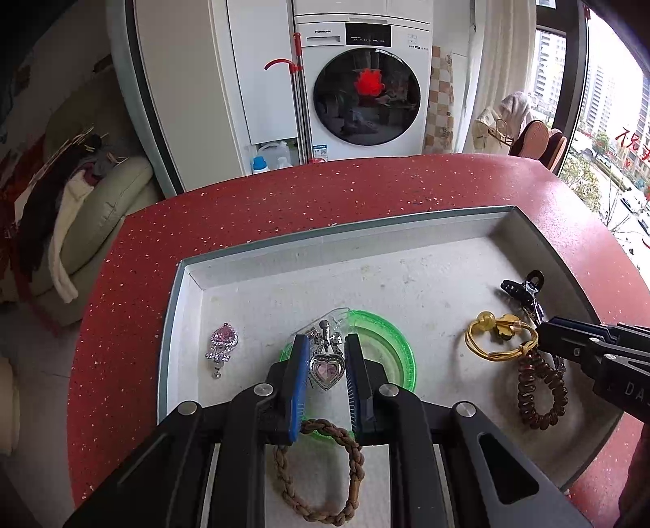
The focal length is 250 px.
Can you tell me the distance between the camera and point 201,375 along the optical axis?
13.7 centimetres

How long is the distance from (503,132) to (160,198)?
141.3 cm

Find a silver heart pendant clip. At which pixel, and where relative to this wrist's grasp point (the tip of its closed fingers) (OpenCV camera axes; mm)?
(324, 368), offset (-2, 11, -9)

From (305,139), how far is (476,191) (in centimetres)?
84.9

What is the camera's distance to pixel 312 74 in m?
0.773

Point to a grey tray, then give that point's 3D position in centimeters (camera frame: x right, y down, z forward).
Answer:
(337, 234), at (0.7, -3.0, 17.0)

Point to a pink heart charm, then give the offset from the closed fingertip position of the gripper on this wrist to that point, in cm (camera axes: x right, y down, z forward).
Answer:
(222, 345), offset (-6.6, 0.7, 1.2)

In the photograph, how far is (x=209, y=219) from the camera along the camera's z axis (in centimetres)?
24.6

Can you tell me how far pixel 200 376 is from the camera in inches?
5.41

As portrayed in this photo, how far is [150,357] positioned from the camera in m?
0.150

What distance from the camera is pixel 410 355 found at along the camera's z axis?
0.127 meters

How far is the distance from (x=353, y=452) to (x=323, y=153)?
3.912 feet

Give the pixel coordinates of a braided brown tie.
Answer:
(317, 471)

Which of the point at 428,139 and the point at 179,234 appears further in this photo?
the point at 428,139

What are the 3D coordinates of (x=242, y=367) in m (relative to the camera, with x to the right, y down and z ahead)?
(-0.053, 0.055, 0.141)

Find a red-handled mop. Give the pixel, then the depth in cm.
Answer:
[299,94], 70.9 cm

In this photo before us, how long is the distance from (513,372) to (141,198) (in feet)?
3.343

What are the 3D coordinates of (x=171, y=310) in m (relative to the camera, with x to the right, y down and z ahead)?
(-0.097, 0.020, 0.133)

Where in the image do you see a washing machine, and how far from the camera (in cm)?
(366,89), 84.6 cm

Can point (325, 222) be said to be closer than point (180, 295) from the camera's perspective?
No

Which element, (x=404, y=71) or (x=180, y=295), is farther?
(x=404, y=71)

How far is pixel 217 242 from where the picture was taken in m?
0.221

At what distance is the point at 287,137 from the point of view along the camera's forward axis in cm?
103.3
